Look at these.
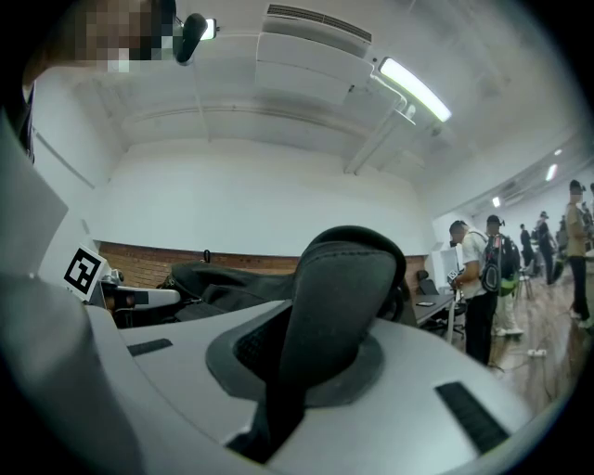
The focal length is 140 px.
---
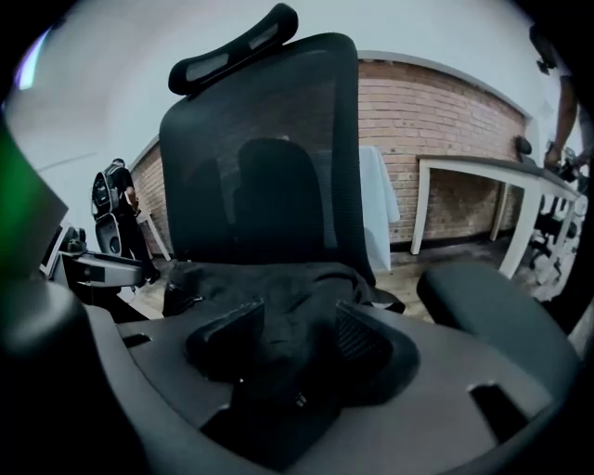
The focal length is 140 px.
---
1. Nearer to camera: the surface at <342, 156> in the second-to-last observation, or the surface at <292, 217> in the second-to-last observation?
surface at <292, 217> in the second-to-last observation
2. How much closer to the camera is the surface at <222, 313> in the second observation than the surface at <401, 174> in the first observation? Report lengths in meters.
2.22
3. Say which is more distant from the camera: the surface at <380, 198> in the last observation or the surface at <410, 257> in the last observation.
surface at <410, 257> in the last observation
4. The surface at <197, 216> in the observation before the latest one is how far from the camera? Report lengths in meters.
1.29
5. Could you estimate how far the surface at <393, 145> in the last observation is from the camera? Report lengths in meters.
0.69
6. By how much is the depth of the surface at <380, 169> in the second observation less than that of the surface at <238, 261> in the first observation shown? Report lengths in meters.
1.13
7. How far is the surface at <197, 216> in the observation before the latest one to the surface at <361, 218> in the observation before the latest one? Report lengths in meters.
2.00
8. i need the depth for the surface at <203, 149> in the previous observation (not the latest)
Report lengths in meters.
1.49
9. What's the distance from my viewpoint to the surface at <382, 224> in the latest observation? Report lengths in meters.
0.32
